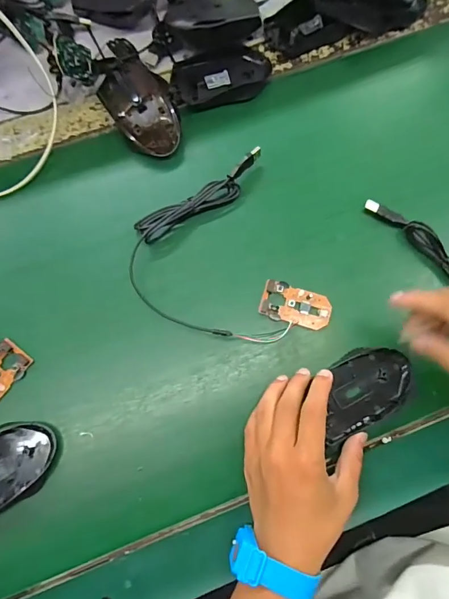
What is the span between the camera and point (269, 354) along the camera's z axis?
1.277 ft

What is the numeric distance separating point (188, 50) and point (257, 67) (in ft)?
0.274

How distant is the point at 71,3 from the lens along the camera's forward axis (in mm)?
468

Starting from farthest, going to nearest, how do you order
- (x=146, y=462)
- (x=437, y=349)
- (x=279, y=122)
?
(x=279, y=122)
(x=146, y=462)
(x=437, y=349)

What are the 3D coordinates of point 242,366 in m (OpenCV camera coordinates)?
(0.017, 0.065, 0.383)

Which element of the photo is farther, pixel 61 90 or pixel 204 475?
pixel 61 90

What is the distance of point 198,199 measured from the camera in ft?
1.350

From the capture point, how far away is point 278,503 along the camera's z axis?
0.303 metres

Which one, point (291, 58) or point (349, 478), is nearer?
point (349, 478)

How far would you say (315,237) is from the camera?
454 millimetres

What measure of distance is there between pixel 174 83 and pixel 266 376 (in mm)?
338

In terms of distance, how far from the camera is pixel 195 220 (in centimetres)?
42.4

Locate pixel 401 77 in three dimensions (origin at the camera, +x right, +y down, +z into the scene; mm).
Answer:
(244, -306, 545)

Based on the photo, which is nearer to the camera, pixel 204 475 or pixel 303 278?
pixel 204 475

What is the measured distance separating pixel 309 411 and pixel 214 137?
423mm

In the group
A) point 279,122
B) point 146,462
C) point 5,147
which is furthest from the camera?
point 279,122

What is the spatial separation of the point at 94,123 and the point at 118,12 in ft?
0.407

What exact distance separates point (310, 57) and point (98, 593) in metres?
0.587

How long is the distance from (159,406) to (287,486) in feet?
0.451

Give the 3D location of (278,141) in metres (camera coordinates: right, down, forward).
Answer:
(0.080, -0.232, 0.582)

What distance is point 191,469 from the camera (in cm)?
39.1

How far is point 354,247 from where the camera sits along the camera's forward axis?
1.436ft

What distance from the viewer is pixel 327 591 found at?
17.29 inches
